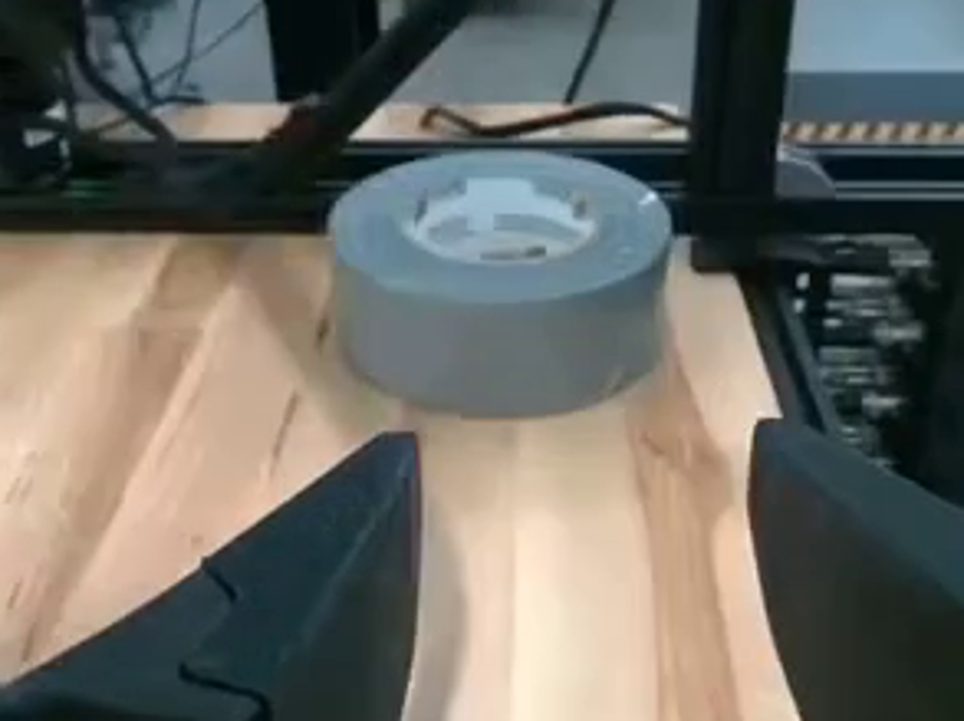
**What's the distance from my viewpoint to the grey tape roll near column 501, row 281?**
Estimated at 395 millimetres.

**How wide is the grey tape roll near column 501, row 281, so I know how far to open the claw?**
Probably around 128 millimetres.

